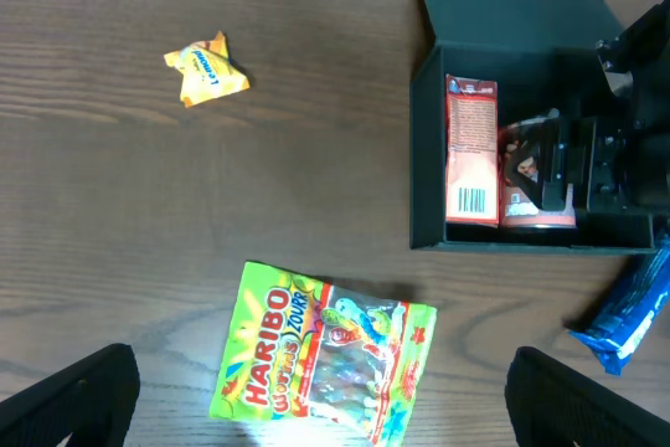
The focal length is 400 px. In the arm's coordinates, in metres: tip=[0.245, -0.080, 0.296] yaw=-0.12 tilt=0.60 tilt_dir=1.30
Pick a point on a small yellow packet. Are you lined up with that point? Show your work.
Small yellow packet: at (215, 80)
Spot straight below the gripper: (286, 302)
Error right in the image ≈ -0.073 m
Error up in the image ≈ 0.207 m
Image right, in the arm's axes = (cos(yaw), sin(yaw)) = (cos(-0.12), sin(-0.12)) = (0.993, -0.120)
Image up, in the arm's axes = (-sin(yaw), cos(yaw)) = (0.120, 0.993)
Move = error right × image right + error up × image up = -0.073 × (0.993, -0.120) + 0.207 × (0.120, 0.993) = (-0.048, 0.214) m
Goal = tip + move = (0.245, -0.080) + (-0.048, 0.214) = (0.197, 0.134) m
Distance to move = √((-0.048)² + 0.214²) = 0.219 m
Lined up (within 0.02 m)? 0.219 ≥ 0.02, so no
